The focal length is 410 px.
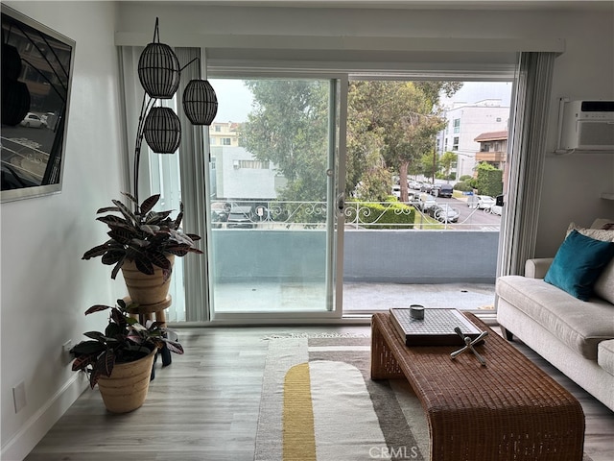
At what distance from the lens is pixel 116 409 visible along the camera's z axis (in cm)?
224

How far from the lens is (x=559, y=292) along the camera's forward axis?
272cm

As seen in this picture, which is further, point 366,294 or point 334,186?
point 366,294

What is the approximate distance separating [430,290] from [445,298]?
0.33m

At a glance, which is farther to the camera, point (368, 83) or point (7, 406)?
point (368, 83)

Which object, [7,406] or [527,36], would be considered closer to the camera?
[7,406]

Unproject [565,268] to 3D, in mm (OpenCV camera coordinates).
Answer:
(1732, 254, 2770)

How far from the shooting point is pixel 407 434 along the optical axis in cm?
207

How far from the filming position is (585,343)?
2.21 meters

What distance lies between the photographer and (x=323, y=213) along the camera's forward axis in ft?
11.2

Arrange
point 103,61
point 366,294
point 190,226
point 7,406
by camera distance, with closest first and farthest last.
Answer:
point 7,406 < point 103,61 < point 190,226 < point 366,294

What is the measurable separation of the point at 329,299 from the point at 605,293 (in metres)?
1.94

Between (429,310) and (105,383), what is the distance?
1818 mm

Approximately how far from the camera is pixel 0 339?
5.85ft

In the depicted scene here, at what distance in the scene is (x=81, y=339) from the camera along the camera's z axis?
2475 mm

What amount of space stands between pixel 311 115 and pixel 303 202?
2.26 feet

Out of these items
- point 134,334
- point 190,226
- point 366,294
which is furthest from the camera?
point 366,294

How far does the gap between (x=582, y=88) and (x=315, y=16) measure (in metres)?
2.19

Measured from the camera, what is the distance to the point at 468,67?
126 inches

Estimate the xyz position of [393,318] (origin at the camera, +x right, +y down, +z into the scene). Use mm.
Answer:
(483, 489, 2301)

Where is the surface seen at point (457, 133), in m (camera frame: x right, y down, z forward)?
(1.78, -1.14, 4.91)

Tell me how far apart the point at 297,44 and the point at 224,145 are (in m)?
0.94

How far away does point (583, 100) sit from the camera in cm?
322
